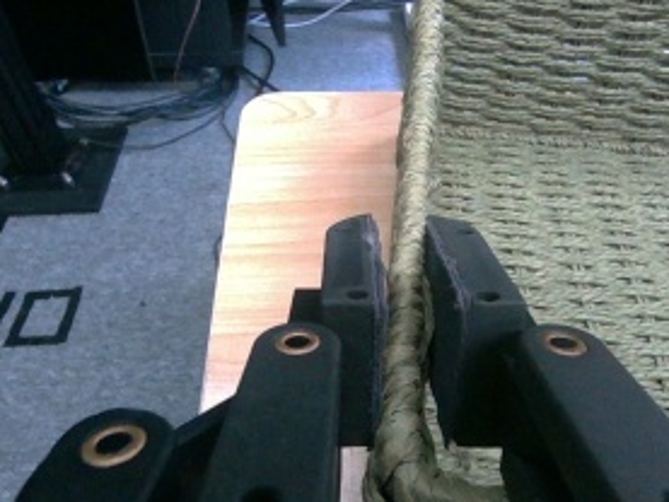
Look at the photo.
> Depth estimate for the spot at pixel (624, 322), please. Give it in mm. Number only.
209
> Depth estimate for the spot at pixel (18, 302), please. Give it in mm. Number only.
977
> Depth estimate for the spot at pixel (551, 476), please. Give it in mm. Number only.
62
